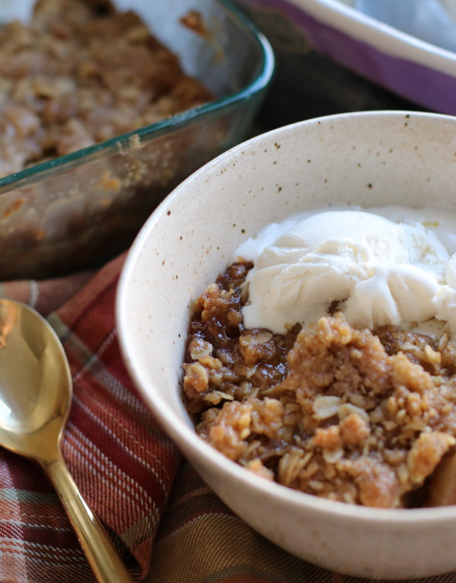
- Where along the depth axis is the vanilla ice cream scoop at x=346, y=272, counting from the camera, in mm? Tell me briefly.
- The vanilla ice cream scoop at x=346, y=272 lies at roughly 294 mm from the camera.
